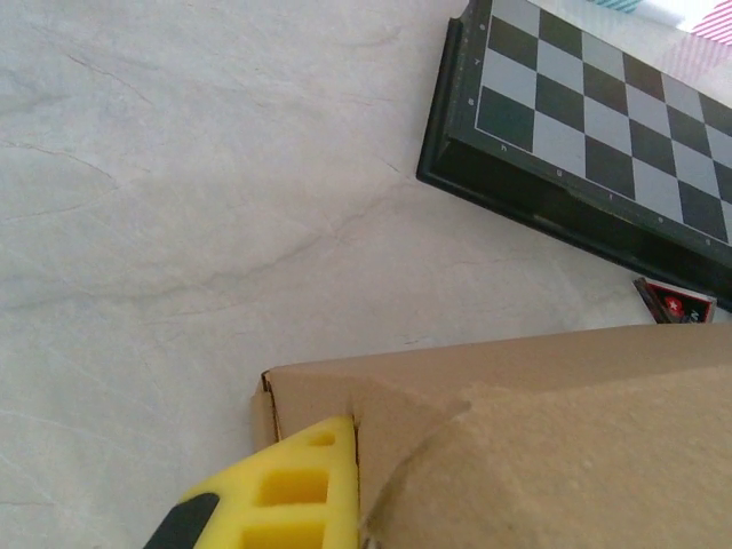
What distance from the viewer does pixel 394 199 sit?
0.278 meters

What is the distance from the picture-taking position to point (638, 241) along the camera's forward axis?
0.978 feet

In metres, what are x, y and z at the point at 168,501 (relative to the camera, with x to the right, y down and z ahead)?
(-0.077, 0.091, 0.179)

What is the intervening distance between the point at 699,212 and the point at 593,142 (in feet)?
0.297

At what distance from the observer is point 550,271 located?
296mm

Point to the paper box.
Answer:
(548, 447)

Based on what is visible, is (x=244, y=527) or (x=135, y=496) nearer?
(x=244, y=527)

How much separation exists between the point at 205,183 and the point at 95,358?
103 mm

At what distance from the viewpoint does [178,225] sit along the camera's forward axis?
0.227m

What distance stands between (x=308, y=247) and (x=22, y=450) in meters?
0.151

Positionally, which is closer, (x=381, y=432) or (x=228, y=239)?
(x=381, y=432)

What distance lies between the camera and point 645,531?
0.047m

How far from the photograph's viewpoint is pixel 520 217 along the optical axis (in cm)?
30.2

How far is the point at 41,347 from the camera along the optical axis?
0.187 m

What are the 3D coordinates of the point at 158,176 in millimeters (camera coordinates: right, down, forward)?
(-105, -52, 234)

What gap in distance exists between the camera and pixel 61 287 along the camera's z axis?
0.198m

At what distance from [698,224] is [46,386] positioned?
15.14 inches

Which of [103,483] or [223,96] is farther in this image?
[223,96]
